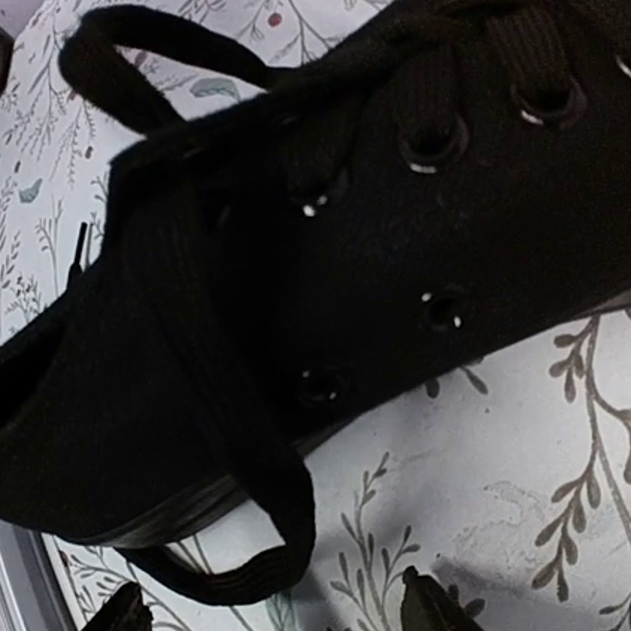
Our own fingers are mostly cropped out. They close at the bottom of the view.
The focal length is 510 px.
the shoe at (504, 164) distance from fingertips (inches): 3.5
